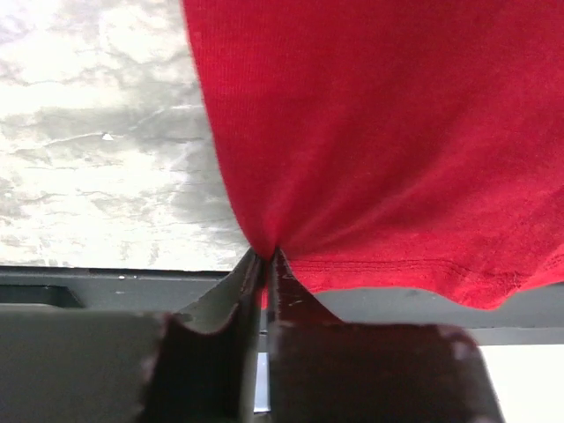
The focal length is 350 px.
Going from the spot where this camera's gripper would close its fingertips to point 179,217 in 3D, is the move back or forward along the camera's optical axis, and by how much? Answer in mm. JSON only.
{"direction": "back", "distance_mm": 22}

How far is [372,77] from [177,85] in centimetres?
4.7

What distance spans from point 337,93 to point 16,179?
0.101m

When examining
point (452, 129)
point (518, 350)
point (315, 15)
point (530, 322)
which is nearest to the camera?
point (315, 15)

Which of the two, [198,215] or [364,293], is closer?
[198,215]

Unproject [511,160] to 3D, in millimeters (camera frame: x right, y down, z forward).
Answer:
(70, -16, 103)

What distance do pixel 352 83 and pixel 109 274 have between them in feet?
0.457

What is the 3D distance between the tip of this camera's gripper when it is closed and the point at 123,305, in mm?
95

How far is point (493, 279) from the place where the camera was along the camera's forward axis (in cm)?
15.9

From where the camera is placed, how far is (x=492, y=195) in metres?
0.115

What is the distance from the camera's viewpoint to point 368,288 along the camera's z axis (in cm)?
18.6

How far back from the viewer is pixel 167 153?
10.2cm

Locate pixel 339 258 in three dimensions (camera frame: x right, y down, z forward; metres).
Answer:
(0.026, 0.019, 0.149)

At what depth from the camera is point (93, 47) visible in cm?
7.5

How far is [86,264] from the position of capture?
153 mm

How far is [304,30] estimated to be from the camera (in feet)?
0.238

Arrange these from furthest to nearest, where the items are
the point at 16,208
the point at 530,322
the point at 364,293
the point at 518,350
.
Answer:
the point at 518,350 > the point at 530,322 > the point at 364,293 > the point at 16,208

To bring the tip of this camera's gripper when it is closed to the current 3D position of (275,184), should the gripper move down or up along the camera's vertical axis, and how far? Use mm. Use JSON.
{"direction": "up", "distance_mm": 27}

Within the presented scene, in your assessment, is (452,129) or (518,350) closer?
(452,129)

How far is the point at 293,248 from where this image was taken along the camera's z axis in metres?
0.138

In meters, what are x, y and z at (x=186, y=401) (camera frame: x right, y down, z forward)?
(-0.012, 0.023, 0.042)

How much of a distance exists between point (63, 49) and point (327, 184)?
76mm

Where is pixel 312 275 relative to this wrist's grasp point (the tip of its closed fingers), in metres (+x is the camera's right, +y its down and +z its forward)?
(0.021, 0.011, 0.010)

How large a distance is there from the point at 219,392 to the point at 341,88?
0.071m

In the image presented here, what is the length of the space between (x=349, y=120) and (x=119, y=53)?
0.188ft

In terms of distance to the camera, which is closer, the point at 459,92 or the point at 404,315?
the point at 459,92

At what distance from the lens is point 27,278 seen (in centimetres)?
15.8
